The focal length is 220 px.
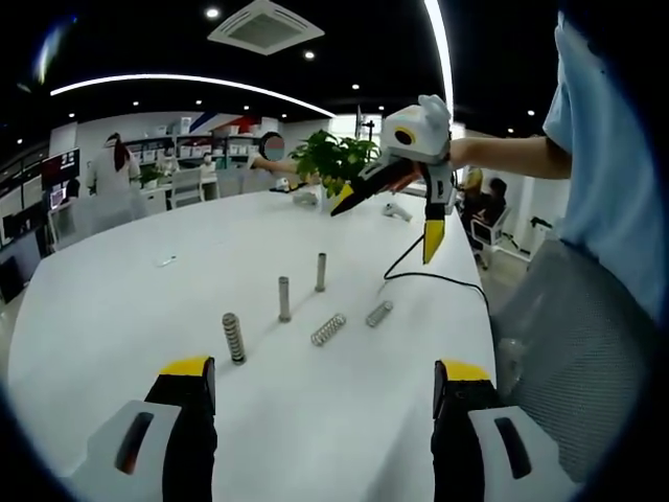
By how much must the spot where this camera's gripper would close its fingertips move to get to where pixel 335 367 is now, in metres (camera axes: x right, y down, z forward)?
(0.004, 0.050, 0.085)

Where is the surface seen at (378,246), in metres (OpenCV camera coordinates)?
(0.124, -0.031, 0.526)

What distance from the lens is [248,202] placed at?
0.984m

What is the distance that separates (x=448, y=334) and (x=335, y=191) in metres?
0.662

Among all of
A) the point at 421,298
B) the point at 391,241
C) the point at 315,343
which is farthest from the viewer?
the point at 391,241

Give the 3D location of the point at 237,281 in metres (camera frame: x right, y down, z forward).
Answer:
(-0.146, 0.037, 0.337)

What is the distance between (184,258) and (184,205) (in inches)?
106.47

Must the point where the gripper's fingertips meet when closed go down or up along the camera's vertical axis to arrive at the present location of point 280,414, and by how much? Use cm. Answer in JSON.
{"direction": "down", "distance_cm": 7.1}

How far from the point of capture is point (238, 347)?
186 millimetres

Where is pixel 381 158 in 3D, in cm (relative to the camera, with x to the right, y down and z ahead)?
(7.7, -14.4, 28.8)

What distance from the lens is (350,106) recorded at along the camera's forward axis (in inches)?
184.02

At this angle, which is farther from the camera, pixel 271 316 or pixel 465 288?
pixel 465 288

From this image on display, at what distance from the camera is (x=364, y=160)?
760 mm

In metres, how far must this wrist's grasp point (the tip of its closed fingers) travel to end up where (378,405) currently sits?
0.094

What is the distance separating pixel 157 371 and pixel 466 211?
3275 millimetres

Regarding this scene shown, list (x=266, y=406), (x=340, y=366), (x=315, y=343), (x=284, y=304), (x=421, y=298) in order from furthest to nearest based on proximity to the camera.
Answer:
(x=421, y=298), (x=284, y=304), (x=315, y=343), (x=340, y=366), (x=266, y=406)

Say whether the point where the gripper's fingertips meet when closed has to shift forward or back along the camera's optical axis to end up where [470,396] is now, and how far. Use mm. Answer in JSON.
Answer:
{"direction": "back", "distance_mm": 54}

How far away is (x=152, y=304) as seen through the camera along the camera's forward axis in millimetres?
247

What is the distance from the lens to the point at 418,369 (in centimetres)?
19.7

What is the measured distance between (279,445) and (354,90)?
542.9cm

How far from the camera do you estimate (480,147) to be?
0.780 ft

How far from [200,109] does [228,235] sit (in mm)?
6027

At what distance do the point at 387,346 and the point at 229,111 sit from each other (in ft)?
21.991

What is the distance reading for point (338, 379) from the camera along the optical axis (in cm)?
18.8

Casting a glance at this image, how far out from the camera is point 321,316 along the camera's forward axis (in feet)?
0.906

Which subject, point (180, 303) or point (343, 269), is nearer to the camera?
point (180, 303)

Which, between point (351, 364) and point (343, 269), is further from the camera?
point (343, 269)
